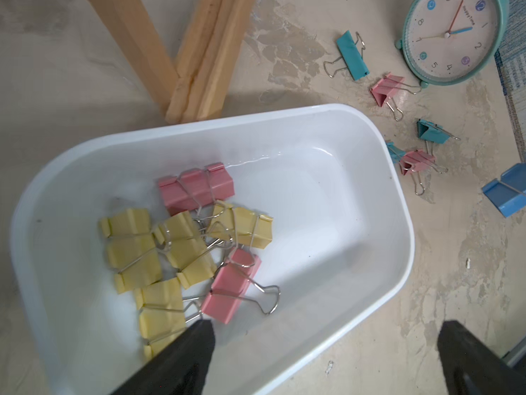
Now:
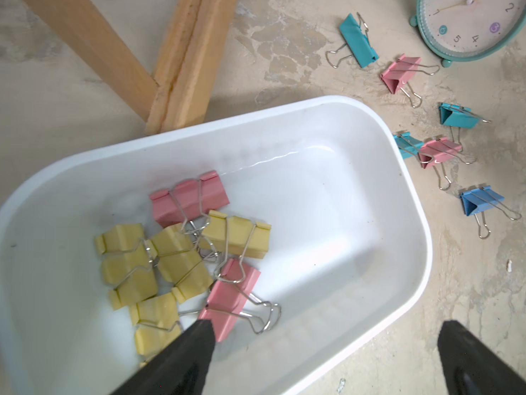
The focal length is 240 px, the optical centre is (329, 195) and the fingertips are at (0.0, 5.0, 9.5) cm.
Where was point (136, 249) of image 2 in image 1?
[148, 233]
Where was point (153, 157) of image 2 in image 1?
[173, 145]
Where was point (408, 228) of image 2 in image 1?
[394, 226]
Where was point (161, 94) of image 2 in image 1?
[181, 85]
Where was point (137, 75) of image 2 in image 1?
[164, 65]
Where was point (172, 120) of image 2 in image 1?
[195, 111]
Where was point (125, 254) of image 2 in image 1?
[136, 238]
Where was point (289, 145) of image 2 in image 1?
[291, 145]
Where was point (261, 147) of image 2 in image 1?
[267, 144]
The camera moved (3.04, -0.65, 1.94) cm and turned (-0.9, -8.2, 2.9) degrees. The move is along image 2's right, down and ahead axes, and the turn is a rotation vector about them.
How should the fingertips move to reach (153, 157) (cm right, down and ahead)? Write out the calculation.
Same point in image 1: (173, 145)
Lens distortion: small
With the camera's turn undone = (173, 145) rotated by (0.9, 8.2, -2.9) degrees = (215, 152)
Disparity in x = 215 - 153 = 62 px
Pixels from centre = 215 - 329 = -114 px
Depth = (focal length · move right - pixels from centre · move ahead) / disparity = (240 · 3.04 - (-114) · 1.94) / 62 = (729.6 - (-221.16)) / 62 = 950.76 / 62 = 15.3 cm
Right of the camera = (x - centre x) · depth / focal length = (153 - 329) · 15.3 / 240 = -11.2 cm
Down from the camera = (y - centre y) · depth / focal length = (157 - 195) · 15.3 / 240 = -2.4 cm
Offset = (right, down, depth) - fingertips = (-11.2, -2.4, 15.3) - (0.0, 5.0, 9.5) = (-11.2, -7.4, 5.8) cm
Is that point where the fingertips would close? no
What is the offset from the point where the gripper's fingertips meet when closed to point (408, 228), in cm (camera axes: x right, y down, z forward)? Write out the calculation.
Same point in image 1: (394, 226)
Lens distortion: small
With the camera's turn undone = (394, 226) rotated by (0.9, 8.2, -2.9) degrees = (434, 219)
Disparity in x = 434 - 408 = 26 px
Pixels from centre = 434 - 329 = 105 px
Depth = (focal length · move right - pixels from centre · move ahead) / disparity = (240 · 3.04 - 105 · 1.94) / 26 = (729.6 - 203.7) / 26 = 525.9 / 26 = 20.2 cm
Right of the camera ≈ 6.7 cm
Down from the camera ≈ 2.6 cm
Offset = (right, down, depth) - fingertips = (6.7, 2.6, 20.2) - (0.0, 5.0, 9.5) = (6.7, -2.4, 10.7) cm
Is that point where the fingertips would close? no
